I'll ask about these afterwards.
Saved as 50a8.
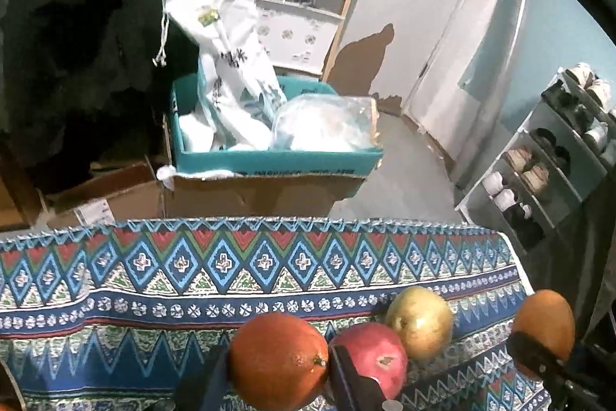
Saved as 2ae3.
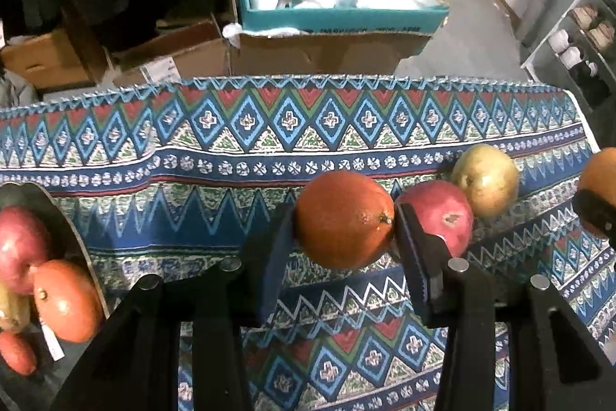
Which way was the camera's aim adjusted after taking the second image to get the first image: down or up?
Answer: up
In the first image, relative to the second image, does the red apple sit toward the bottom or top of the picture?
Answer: bottom
